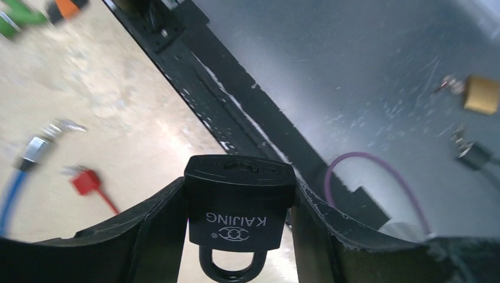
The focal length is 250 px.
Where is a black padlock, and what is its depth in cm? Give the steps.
Location: (240, 188)
Edges: (189, 218), (284, 218)
Span in pixels = 284 - 189 = 95 px
Physical span ≈ 4.9 cm
Depth = focal length × physical span / span in pixels = 250 × 4.9 / 95 = 12.9 cm
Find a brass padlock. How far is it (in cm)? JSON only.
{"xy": [480, 89], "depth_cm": 40.3}
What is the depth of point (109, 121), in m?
0.43
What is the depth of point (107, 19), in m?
0.46
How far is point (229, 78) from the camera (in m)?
0.43
